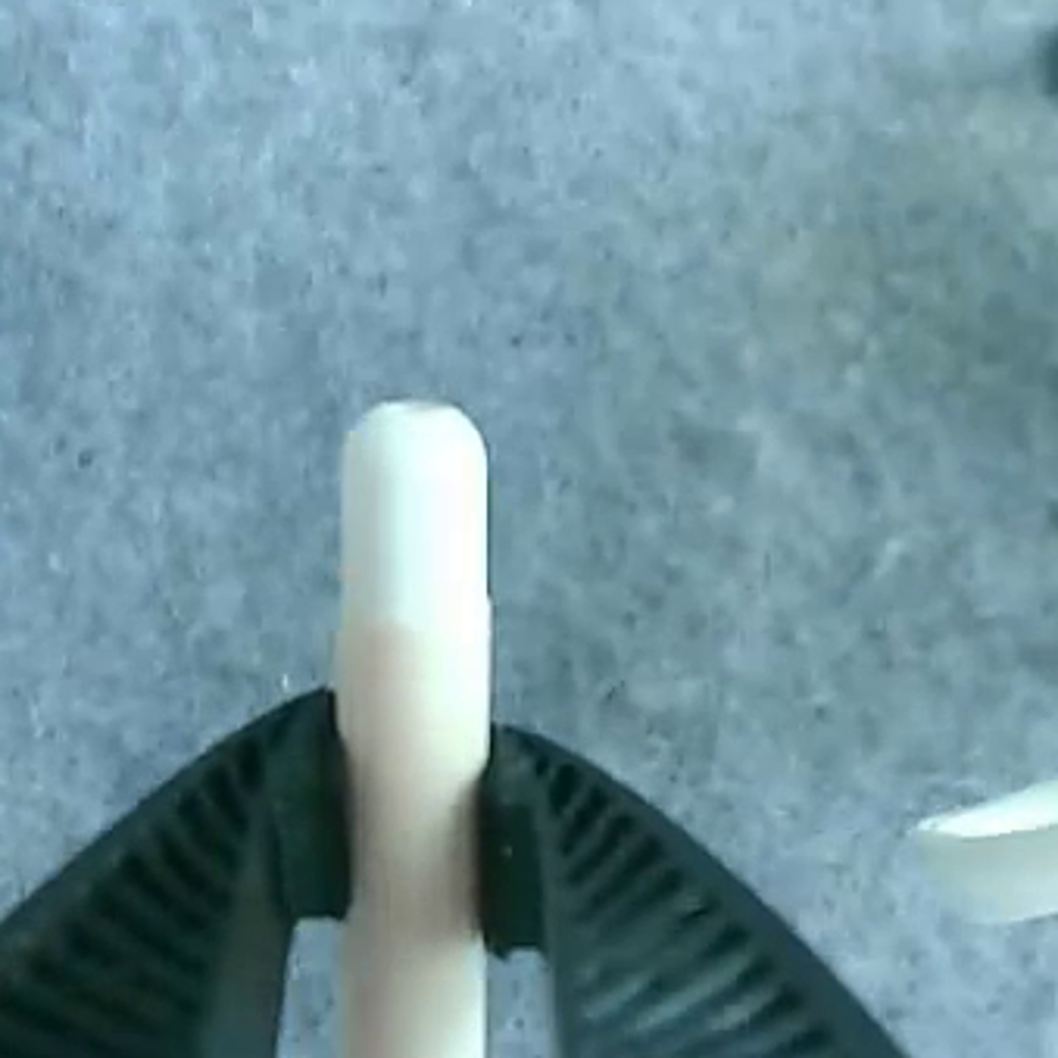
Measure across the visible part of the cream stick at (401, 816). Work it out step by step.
Real size ≈ 1.1 cm
Endpoints: (351, 816), (475, 816)
Size in the image = 475 - 351 = 124 px
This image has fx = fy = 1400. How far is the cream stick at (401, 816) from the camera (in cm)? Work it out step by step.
Depth = focal length * real size / size in the image = 1400 * 1.1 / 124 = 12.4 cm
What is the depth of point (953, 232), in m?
0.259
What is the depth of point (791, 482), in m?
0.233
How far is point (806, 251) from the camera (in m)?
0.251
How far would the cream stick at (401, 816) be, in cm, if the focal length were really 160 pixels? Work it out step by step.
Depth = focal length * real size / size in the image = 160 * 1.1 / 124 = 1.4 cm
